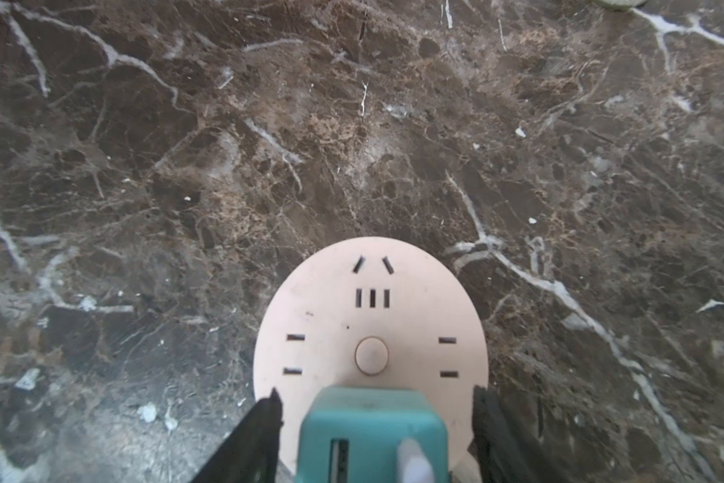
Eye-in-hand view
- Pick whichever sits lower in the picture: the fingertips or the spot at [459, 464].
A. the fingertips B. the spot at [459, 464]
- B
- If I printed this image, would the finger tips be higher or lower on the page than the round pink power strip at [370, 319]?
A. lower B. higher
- A
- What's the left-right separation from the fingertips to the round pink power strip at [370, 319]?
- Left 0.4 centimetres
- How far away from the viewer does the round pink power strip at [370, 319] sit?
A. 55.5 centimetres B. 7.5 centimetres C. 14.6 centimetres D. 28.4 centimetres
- C
